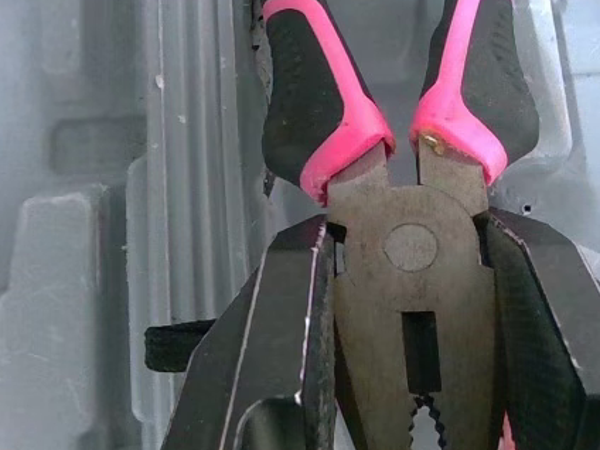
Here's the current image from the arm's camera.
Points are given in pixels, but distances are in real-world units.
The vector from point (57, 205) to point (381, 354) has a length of 8.0 centimetres.
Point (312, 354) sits 6.4 centimetres from the camera.
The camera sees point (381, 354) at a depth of 8.2 centimetres.
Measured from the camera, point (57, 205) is 12.5 centimetres away.
